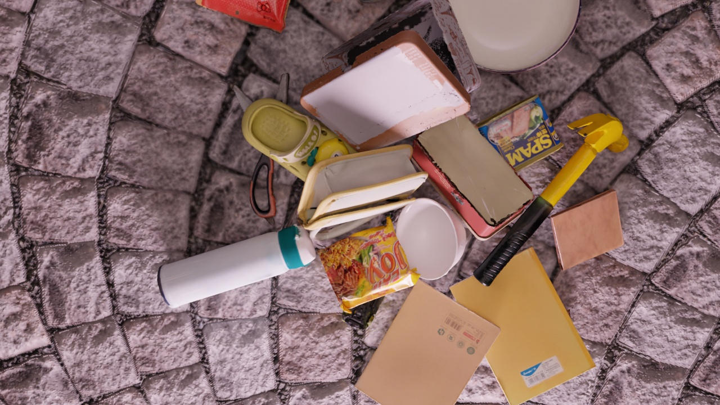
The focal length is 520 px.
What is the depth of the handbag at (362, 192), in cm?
72.2
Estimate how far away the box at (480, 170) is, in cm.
70.4
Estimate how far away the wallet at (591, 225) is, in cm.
77.0
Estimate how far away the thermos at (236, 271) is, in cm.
76.6
